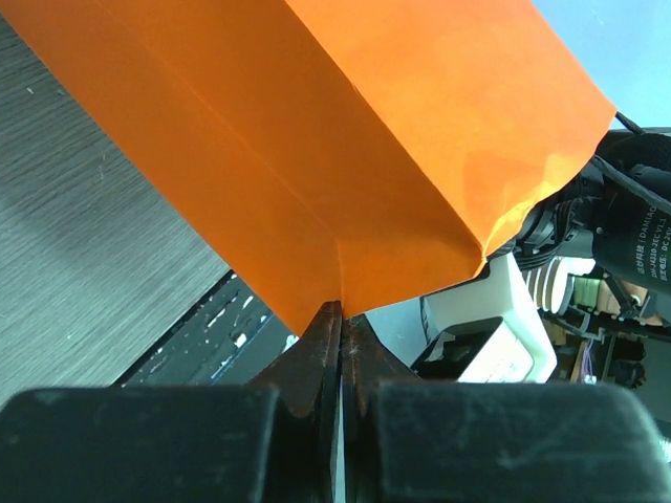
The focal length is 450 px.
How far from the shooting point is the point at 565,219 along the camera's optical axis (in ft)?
0.701

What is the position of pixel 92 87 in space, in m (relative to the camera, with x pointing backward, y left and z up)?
(-0.165, 0.088, 0.059)

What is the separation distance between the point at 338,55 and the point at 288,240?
5.9 cm

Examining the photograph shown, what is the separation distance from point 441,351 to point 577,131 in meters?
0.100

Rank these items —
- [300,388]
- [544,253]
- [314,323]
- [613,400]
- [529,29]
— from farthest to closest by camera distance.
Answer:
[544,253] → [529,29] → [314,323] → [300,388] → [613,400]

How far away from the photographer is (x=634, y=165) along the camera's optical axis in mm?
221

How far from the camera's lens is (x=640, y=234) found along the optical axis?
190 mm

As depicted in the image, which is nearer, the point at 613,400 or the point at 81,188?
the point at 613,400

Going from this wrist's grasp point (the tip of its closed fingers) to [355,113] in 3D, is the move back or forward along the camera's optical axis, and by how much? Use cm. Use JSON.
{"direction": "back", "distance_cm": 3.0}

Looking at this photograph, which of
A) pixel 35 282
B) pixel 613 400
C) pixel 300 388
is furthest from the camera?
pixel 35 282

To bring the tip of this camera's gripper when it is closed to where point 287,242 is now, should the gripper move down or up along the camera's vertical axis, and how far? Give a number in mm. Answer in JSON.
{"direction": "up", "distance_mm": 22}

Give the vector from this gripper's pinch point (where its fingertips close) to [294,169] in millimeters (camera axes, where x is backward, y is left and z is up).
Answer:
(12, 14, 44)

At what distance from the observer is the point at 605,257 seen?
0.687 feet

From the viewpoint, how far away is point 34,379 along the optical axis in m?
0.264

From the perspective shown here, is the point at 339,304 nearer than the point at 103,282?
Yes

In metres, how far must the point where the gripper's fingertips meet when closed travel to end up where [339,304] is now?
0.012

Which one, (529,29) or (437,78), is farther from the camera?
(529,29)

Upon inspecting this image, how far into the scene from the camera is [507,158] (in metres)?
0.130

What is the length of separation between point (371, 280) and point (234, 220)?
53 millimetres

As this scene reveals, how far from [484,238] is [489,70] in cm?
5.7

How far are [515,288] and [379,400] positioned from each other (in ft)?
0.507

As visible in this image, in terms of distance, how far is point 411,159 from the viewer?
0.386 ft

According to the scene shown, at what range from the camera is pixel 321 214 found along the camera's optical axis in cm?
14.1

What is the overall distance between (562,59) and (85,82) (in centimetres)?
17.2

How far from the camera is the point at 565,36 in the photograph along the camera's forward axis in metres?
0.651

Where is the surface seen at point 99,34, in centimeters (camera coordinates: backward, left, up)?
(-15.2, 7.8, 7.2)

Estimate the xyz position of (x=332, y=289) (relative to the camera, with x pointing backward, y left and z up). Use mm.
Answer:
(-144, 1, -12)
